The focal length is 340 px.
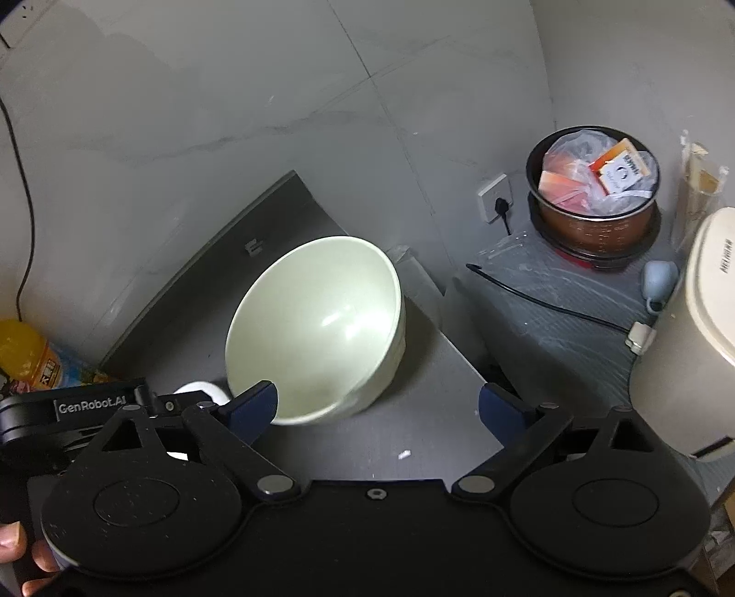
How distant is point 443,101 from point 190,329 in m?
0.50

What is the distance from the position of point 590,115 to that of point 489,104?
0.718 feet

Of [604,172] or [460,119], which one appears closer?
[604,172]

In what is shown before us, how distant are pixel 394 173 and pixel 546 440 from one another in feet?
1.62

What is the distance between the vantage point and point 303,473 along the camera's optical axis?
0.812 feet

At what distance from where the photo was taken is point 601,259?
1.397ft

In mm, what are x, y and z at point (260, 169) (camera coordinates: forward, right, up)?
(400, -149, 174)

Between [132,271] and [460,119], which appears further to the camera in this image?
[460,119]

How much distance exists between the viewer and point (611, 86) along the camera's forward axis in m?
0.40

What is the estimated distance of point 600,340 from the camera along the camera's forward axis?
0.41m

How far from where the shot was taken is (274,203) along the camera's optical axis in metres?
0.42

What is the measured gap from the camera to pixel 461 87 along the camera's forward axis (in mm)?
459

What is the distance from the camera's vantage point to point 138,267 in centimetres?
38.3

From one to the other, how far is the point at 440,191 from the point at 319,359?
407 millimetres

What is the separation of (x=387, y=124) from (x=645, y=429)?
0.48m

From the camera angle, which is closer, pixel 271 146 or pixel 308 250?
pixel 308 250

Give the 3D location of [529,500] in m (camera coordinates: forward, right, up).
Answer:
(0.049, 0.027, -0.034)

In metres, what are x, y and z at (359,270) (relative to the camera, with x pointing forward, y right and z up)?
(0.265, -0.014, 0.027)

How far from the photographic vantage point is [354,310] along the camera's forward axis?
0.953 ft

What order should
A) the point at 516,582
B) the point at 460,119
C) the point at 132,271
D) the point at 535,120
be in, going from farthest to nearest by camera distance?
the point at 535,120 → the point at 460,119 → the point at 132,271 → the point at 516,582

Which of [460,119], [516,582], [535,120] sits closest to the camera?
[516,582]

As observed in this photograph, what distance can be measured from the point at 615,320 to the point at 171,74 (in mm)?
658

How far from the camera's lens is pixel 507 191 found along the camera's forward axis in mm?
645
